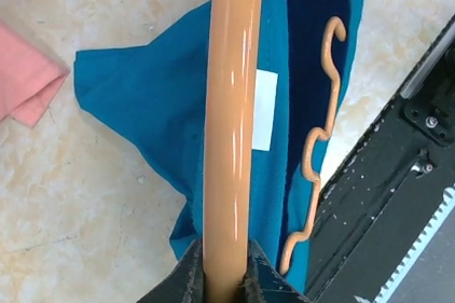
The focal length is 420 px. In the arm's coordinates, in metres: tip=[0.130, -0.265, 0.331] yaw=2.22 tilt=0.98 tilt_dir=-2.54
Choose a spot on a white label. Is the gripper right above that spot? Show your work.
White label: at (265, 83)
Going straight down, the gripper lands at: (227, 251)
Error right in the picture ≈ 0.011 m
Error up in the picture ≈ 0.053 m
Picture right, in the arm's axes = (cos(yaw), sin(yaw)) = (cos(2.22), sin(2.22)) = (-0.605, 0.797)
Picture up, in the arm's axes = (-sin(yaw), cos(yaw)) = (-0.797, -0.605)
Move = error right * picture right + error up * picture up = 0.011 * (-0.605, 0.797) + 0.053 * (-0.797, -0.605) = (-0.049, -0.023) m
Target = tip + move = (0.130, -0.265) + (-0.049, -0.023) = (0.081, -0.288) m
Distance to move = sqrt((-0.049)^2 + (-0.023)^2) = 0.054 m
Lined up (within 0.02 m)? 0.054 >= 0.02, so no
